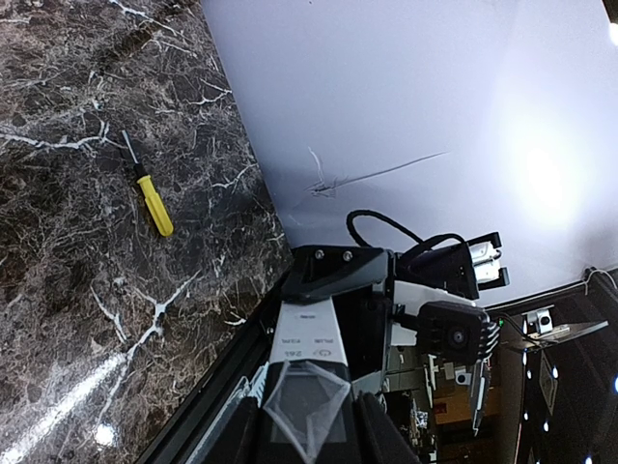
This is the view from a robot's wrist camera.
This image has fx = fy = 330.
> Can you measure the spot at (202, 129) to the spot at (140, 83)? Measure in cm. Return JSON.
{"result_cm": 15.1}
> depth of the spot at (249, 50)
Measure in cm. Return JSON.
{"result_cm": 71.9}
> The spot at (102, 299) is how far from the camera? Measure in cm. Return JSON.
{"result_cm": 30.0}
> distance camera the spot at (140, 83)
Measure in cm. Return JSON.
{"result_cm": 41.4}
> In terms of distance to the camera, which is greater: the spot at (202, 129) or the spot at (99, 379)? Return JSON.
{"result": "spot at (202, 129)"}
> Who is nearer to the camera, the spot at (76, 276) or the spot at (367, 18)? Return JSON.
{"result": "spot at (76, 276)"}
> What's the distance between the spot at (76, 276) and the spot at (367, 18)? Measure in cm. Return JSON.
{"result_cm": 72.7}
